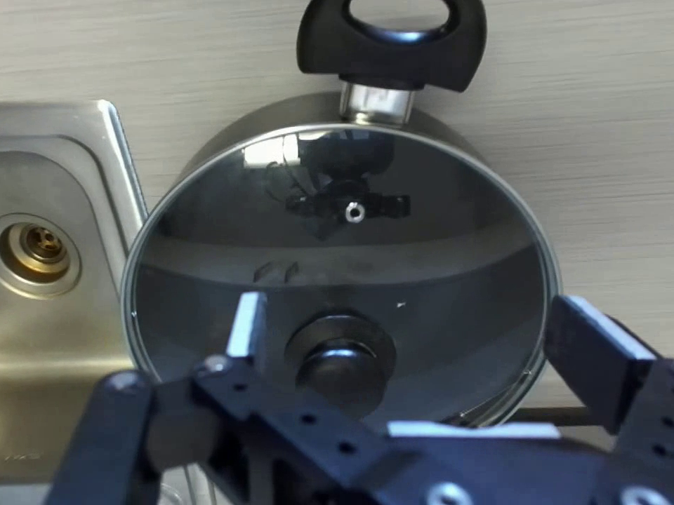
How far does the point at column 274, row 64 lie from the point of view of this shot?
Approximately 13.2 in.
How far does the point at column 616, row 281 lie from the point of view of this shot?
Approximately 16.6 in.
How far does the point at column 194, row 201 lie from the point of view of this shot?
Approximately 11.0 in.
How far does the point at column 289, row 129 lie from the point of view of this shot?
Approximately 9.8 in.
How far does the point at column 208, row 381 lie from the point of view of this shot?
Approximately 4.3 in.
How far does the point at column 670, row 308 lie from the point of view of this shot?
Approximately 17.2 in.
